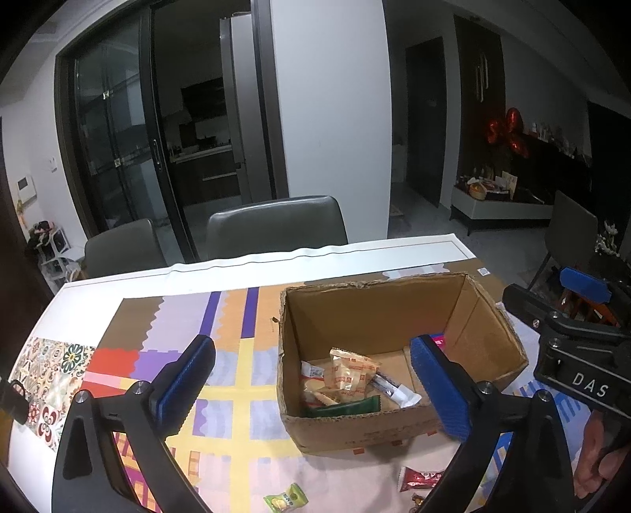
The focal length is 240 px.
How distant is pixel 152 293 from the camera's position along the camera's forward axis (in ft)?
1.704

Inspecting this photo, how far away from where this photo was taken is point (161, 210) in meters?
1.382

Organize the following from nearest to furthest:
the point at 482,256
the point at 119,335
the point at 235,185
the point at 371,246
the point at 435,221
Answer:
the point at 119,335, the point at 371,246, the point at 482,256, the point at 435,221, the point at 235,185

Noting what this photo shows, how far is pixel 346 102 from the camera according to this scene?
102.6 centimetres

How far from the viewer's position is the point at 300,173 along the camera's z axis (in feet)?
4.063

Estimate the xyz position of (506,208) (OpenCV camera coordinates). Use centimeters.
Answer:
(197.9, -61.2, 183.6)

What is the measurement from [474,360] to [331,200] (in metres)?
0.518

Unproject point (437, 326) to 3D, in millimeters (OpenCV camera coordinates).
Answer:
(184, 87, 317)

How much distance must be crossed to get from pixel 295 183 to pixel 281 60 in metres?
0.694

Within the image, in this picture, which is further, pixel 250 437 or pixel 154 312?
pixel 154 312

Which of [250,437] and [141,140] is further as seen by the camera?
[141,140]

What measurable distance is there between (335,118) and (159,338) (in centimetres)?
121.0

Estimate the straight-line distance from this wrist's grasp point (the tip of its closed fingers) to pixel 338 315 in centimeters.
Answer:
16.2

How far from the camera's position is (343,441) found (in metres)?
0.195

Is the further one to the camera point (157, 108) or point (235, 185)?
point (235, 185)

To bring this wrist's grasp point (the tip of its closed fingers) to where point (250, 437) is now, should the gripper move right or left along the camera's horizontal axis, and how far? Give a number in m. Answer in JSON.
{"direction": "left", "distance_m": 0.081}

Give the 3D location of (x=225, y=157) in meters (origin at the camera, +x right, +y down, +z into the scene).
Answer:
(-1.150, -1.466, 2.840)

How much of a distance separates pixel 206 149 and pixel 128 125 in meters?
2.053

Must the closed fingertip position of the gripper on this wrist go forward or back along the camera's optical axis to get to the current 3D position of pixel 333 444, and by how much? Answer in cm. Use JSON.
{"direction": "forward", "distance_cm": 7.1}

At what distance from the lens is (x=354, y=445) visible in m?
0.217

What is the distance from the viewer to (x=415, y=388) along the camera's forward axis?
11.29 inches

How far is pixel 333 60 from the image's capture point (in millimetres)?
882

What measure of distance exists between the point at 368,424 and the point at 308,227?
53.4 cm

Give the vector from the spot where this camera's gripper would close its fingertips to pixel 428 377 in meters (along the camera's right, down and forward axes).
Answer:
(0.050, 0.012, -0.042)

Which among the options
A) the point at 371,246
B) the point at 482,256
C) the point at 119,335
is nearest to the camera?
the point at 119,335

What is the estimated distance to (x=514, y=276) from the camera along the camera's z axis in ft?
4.908

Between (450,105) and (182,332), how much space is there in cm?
282.5
